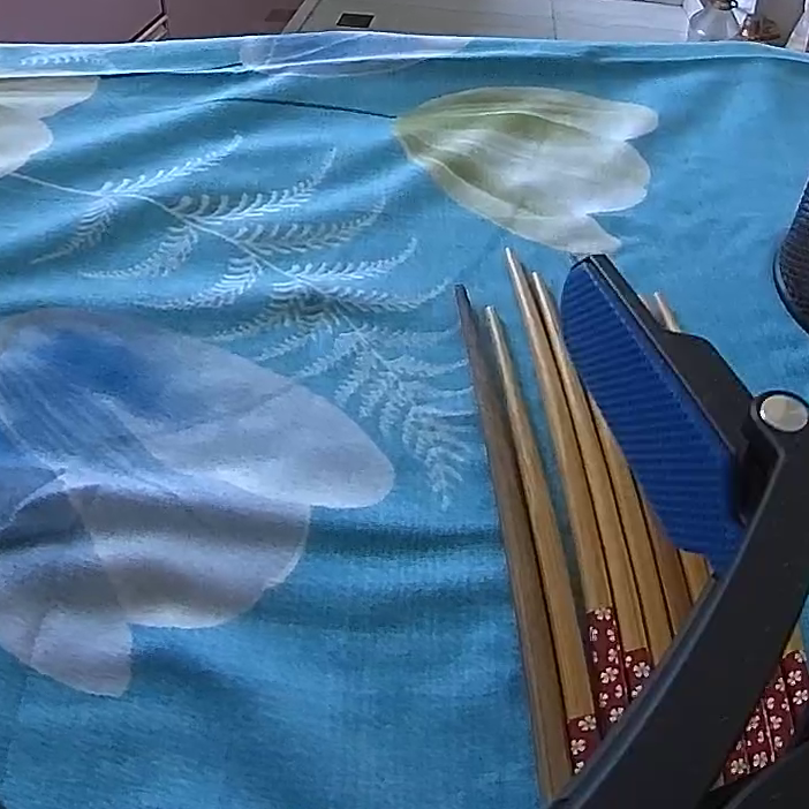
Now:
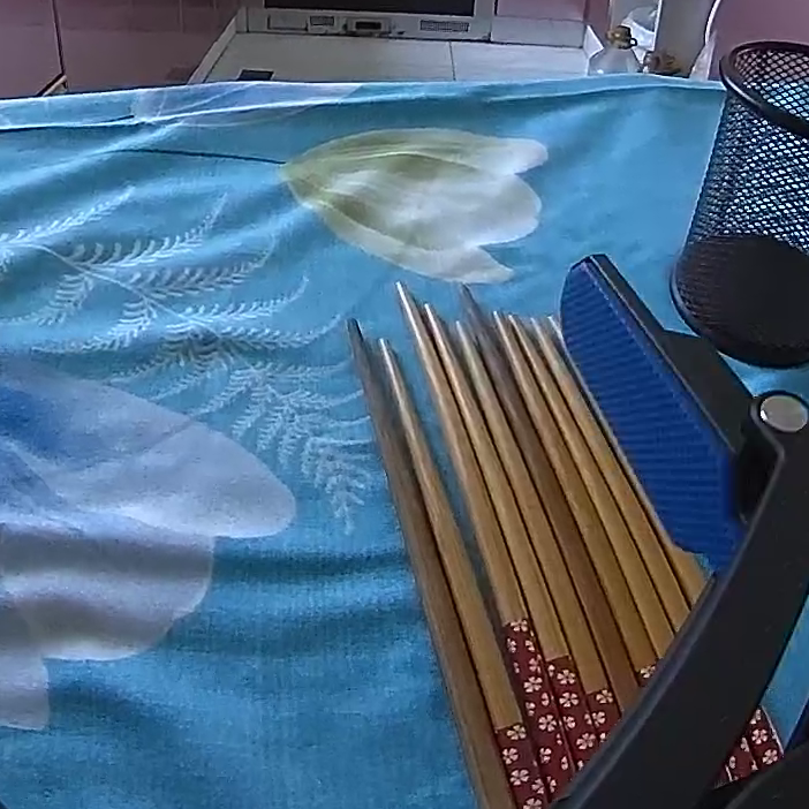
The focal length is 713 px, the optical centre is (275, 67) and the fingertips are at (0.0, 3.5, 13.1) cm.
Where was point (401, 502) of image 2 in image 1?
[499, 478]
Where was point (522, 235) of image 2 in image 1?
[631, 205]
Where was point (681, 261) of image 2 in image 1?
[786, 243]
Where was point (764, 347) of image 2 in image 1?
out of view
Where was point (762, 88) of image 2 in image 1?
out of view
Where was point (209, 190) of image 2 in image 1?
[318, 143]
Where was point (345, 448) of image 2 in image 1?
[447, 419]
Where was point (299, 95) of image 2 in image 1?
[409, 47]
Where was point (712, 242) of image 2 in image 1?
out of view
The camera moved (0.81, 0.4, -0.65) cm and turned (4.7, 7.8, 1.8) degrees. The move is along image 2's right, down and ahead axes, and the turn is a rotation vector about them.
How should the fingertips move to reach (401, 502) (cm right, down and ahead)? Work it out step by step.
In image 1: (499, 478)
Lens distortion: large, but it has little effect on this depth
Corrected for the turn = (499, 478) rotated by (-4.7, -7.8, -1.8) degrees = (418, 538)
Shift in y = 538 − 502 = 36 px
Pixels from centre = 538 − 67 = 471 px
Depth = (focal length × move down − pixels from centre × move ahead) ÷ shift = (713 × 0.4 − 471 × (-0.65)) ÷ 36 = (285.2 − (-306.15)) ÷ 36 = 591.35 ÷ 36 = 16.4 cm
Right of the camera ≈ 3.4 cm
Down from the camera ≈ 11.8 cm
From the fingertips = (right, down, depth) − fingertips = (3.4, 11.8, 16.4) − (0.0, 3.5, 13.1) = (3.4, 8.3, 3.3) cm
Between the fingers? no
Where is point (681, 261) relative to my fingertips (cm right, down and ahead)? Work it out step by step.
In image 1: (786, 243)
Lens distortion: too large to triangulate
Estimated depth ≈ 25.2 cm
Right of the camera ≈ 16.8 cm
Down from the camera ≈ 8.0 cm
From the fingertips = (right, down, depth) − fingertips = (16.8, 8.0, 25.2) − (0.0, 3.5, 13.1) = (16.8, 4.5, 12.1) cm
Between the fingers? no
